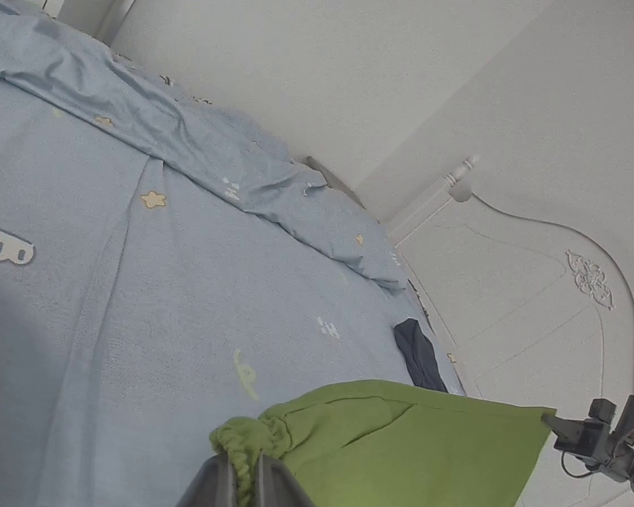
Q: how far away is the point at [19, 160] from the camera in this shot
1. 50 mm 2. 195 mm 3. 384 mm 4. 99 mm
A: 2
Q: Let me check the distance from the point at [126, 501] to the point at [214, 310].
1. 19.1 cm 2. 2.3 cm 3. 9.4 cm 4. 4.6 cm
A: 1
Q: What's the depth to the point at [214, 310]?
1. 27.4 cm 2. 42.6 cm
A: 1
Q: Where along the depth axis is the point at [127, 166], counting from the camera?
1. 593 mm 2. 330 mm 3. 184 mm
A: 2
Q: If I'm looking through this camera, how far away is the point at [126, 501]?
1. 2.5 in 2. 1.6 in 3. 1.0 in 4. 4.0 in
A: 4
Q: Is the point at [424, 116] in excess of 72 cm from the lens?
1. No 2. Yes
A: 2
